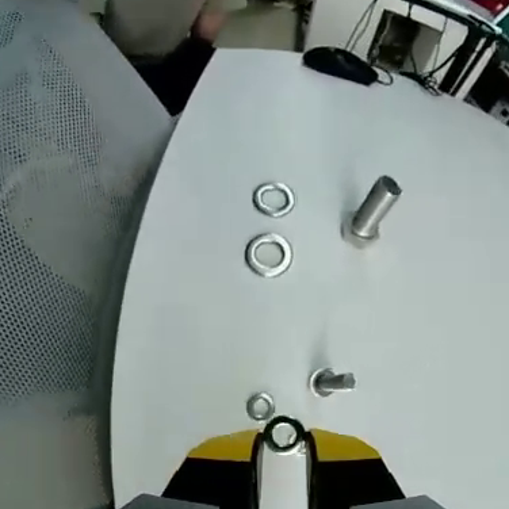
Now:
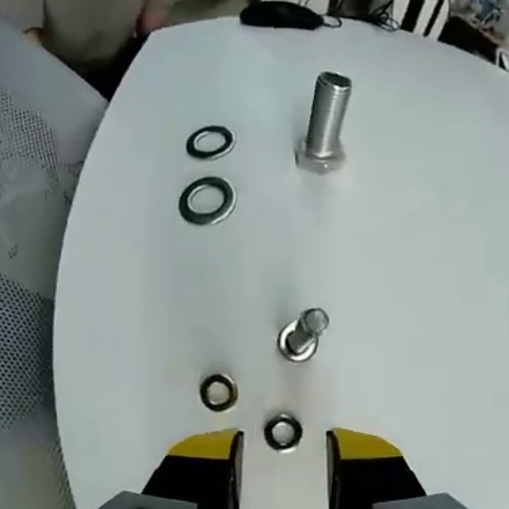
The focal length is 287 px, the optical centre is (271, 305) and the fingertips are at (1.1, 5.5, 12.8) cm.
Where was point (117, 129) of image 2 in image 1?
[185, 159]
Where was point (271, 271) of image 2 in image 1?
[311, 326]
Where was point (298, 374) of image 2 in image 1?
[321, 404]
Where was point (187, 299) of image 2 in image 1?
[244, 335]
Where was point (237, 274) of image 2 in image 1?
[286, 322]
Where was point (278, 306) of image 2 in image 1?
[313, 354]
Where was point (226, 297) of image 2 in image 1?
[275, 339]
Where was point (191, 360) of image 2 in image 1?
[242, 382]
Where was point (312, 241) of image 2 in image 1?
[345, 306]
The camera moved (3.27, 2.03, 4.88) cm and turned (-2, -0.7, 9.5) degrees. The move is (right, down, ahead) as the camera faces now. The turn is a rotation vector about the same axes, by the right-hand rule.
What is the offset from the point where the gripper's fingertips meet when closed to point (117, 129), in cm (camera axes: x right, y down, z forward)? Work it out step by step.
Match in image 1: (185, 159)
Lens distortion: too large to triangulate
Depth by eye ≈ 19.0 cm
Right of the camera ≈ -13.6 cm
Down from the camera ≈ -15.5 cm
Offset = (right, down, depth) - fingertips = (-13.6, -15.5, 19.0) - (1.1, 5.5, 12.8) = (-14.7, -21.0, 6.2) cm
Between the fingers? no
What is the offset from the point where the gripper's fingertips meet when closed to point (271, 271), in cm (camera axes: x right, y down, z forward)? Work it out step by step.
Match in image 1: (311, 326)
Lens distortion: small
Corrected for the turn = (311, 326) rotated by (2, 0.7, -9.5) degrees = (317, 309)
Parallax in x = 317 - 271 = 46 px
Pixels from centre = 317 - 271 = 46 px
Depth = (focal length × move right - pixels from centre × move ahead) / parallax = (287 × 3.27 - 46 × 4.88) / 46 = (938.49 - 224.48) / 46 = 714.01 / 46 = 15.5 cm
Right of the camera = (x - centre x) × depth / focal length = (271 - 271) × 15.5 / 287 = 0.0 cm
Down from the camera = (y - centre y) × depth / focal length = (271 - 305) × 15.5 / 287 = -1.8 cm
Offset = (right, down, depth) - fingertips = (0.0, -1.8, 15.5) - (1.1, 5.5, 12.8) = (-1.1, -7.3, 2.7) cm
Between the fingers? no
